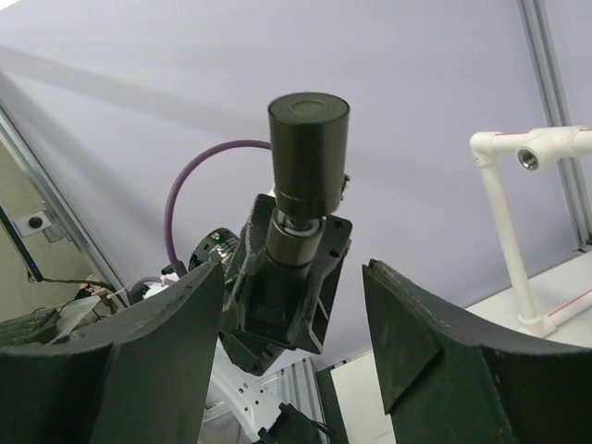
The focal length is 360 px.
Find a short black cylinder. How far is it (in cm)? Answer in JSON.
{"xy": [307, 120], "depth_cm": 11.6}
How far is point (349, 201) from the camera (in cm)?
78.1
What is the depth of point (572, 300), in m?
0.692
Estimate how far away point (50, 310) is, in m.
0.763
